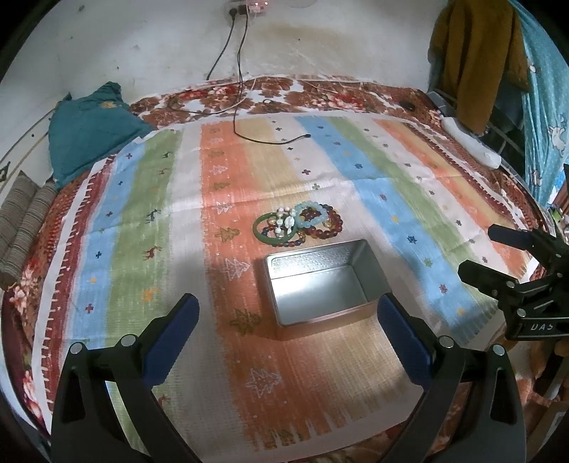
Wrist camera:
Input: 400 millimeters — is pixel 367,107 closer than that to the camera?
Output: nope
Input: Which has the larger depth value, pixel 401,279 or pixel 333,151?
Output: pixel 333,151
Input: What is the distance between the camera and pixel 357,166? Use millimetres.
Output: 514
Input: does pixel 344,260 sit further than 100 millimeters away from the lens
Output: yep
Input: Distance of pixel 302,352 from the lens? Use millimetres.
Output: 248
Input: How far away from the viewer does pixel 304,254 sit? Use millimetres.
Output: 281
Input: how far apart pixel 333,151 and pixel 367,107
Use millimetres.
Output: 522
